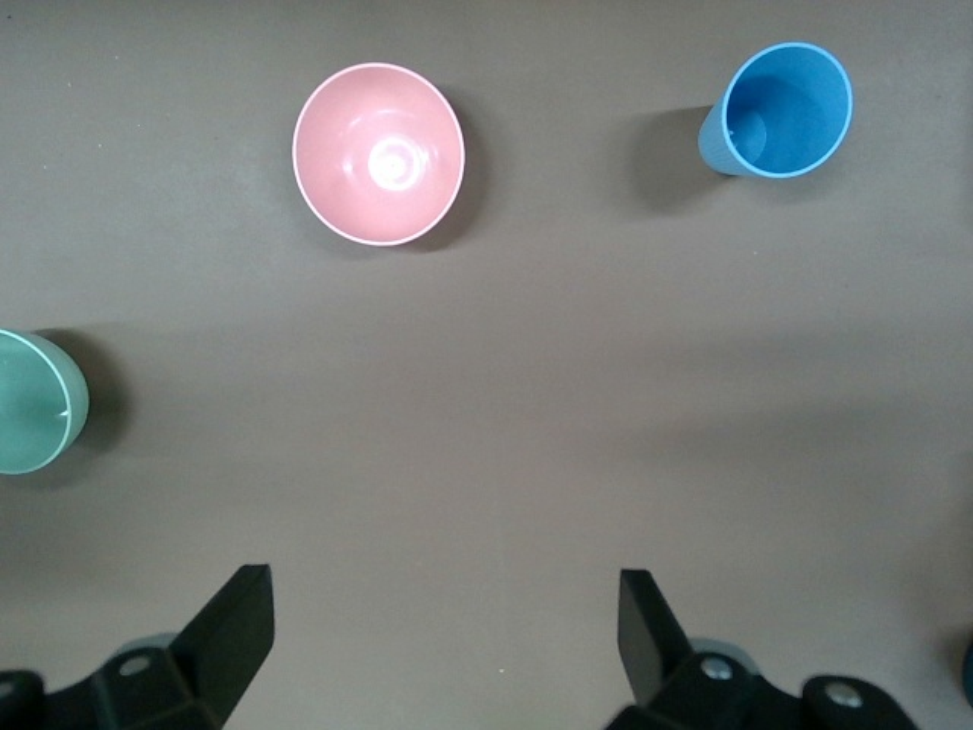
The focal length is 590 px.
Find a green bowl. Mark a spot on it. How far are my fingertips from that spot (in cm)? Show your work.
Where the fingertips would meet: pixel (451, 581), depth ≈ 16.4 cm
Green bowl: pixel (31, 403), depth ≈ 55.8 cm
Ahead = object depth − fingertip depth = 55.8 − 16.4 = 39.4 cm
Right of the fingertips ≈ -42.9 cm
Down from the fingertips ≈ -2.5 cm
Total distance = √(ahead² + right² + down²) = √(39.4² + (-42.9)² + (-2.5)²) = 58.3 cm
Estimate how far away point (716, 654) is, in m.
0.108
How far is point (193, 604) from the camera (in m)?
0.609
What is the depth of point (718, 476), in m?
0.540
